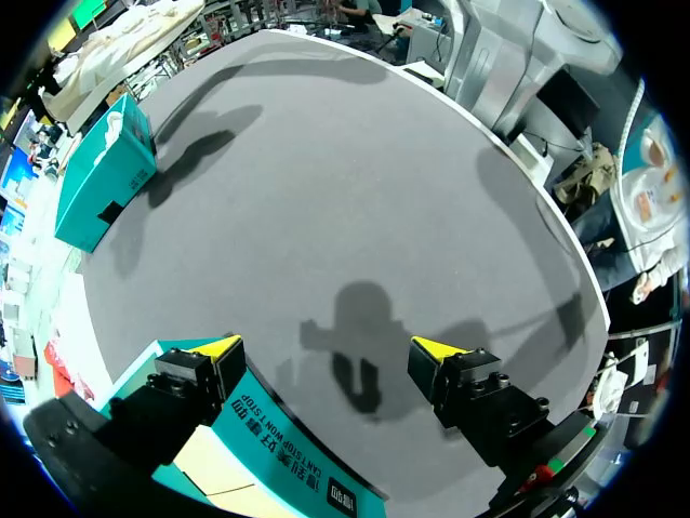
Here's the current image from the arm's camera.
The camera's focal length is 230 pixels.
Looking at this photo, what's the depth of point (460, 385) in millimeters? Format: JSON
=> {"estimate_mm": 66}
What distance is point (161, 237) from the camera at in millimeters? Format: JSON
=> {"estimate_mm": 314}
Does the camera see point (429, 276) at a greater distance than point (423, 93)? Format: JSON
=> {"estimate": false}
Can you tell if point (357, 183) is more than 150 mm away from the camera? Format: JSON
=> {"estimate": true}
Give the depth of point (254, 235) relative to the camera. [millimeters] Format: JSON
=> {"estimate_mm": 313}
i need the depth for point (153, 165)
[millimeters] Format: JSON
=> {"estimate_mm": 337}
